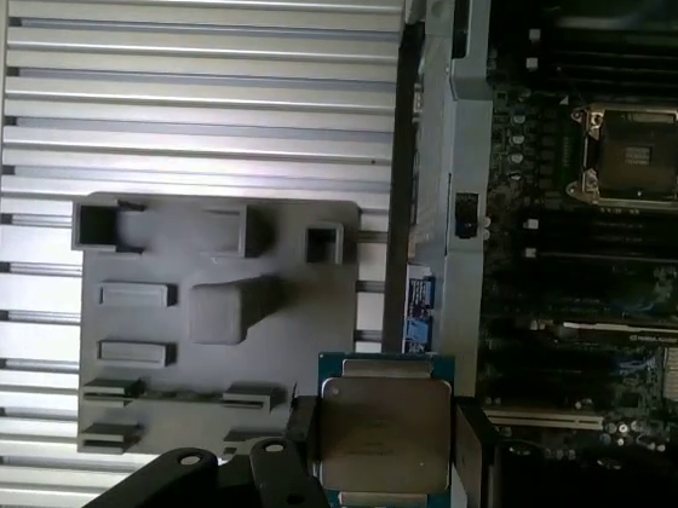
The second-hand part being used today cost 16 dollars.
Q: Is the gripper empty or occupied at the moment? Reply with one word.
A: Occupied
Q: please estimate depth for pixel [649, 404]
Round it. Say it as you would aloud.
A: Thirty-five centimetres.
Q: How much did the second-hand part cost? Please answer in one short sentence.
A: It cost 16 dollars.
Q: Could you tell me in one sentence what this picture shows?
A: A gripper holds a computer processor near an open computer with a dark circuit board, while a grey plastic fixture sits on a ridged metal surface to the left.
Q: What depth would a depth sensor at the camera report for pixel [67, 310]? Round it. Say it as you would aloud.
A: Thirty-nine centimetres.
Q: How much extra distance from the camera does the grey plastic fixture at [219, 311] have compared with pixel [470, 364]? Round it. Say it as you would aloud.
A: Three centimetres.
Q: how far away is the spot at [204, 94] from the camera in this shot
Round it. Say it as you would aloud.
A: Thirty-nine centimetres.
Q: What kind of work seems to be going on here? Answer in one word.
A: Assembly
